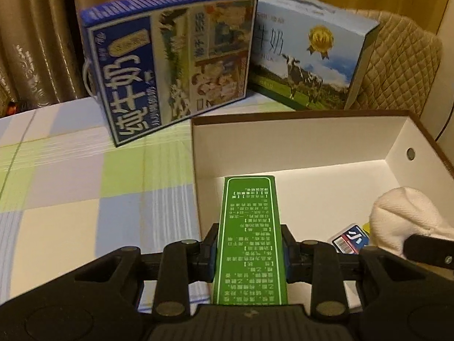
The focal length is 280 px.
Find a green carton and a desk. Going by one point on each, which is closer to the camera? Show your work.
Green carton: at (250, 235), depth: about 11.8 cm
Desk: at (55, 187), depth: about 36.1 cm
Compare the depths: 11.8 < 36.1
Answer: green carton
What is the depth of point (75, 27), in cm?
106.8
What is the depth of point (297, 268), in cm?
9.9
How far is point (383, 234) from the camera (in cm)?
16.3
